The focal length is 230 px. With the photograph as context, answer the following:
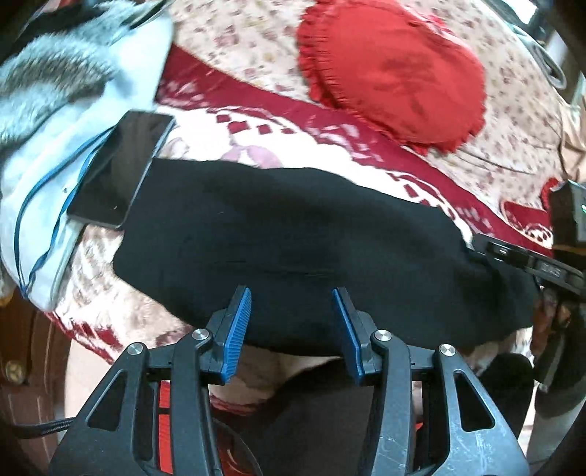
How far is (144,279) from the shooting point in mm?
123

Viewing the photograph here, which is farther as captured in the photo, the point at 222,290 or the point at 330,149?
the point at 330,149

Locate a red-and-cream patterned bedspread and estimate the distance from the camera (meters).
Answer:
(330, 136), 0.253 meters

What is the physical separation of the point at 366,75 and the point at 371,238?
32.3 centimetres

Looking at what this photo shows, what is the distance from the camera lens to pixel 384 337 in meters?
0.075

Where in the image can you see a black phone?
[121, 165]

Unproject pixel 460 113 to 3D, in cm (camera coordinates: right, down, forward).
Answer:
(34.6, -25.7, 30.6)

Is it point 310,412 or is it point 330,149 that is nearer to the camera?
point 310,412

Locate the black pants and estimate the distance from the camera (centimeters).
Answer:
[293,227], 15.9 centimeters

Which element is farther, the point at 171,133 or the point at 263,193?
the point at 171,133

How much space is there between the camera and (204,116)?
0.246 m

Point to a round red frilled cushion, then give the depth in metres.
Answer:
[392, 73], 0.284 metres

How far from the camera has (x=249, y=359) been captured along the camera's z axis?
0.156 meters

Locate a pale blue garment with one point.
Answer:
(55, 121)

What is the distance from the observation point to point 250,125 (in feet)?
0.812

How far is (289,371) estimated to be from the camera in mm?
161

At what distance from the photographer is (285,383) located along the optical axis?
0.533ft

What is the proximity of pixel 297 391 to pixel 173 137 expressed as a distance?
0.913 ft

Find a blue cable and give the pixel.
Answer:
(22,218)

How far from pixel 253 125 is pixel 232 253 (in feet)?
0.599

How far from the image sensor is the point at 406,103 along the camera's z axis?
0.319 metres

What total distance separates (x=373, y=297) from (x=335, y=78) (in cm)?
37.7

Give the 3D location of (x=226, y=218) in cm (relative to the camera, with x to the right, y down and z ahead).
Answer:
(-4.4, -1.5, 15.2)
